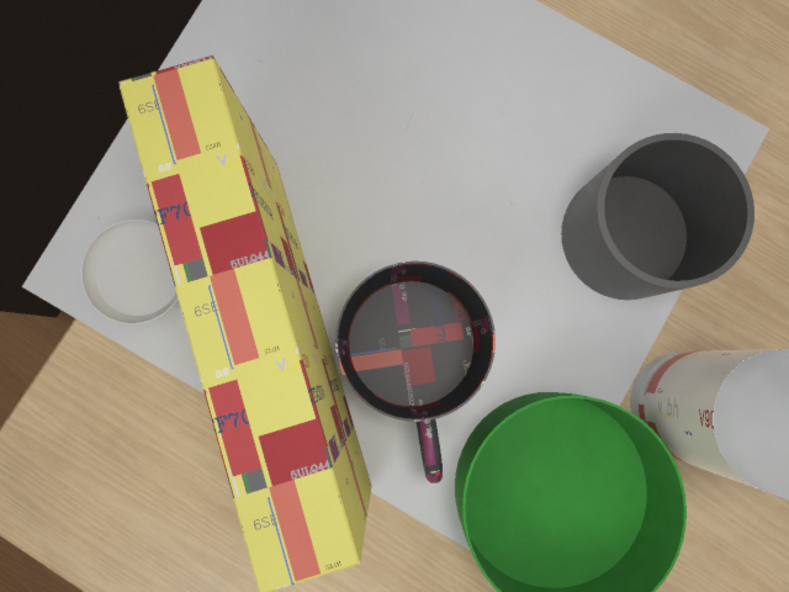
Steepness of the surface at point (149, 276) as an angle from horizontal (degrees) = 0
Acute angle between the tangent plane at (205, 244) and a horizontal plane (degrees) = 0
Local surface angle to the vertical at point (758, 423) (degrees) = 29
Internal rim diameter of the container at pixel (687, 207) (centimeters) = 8
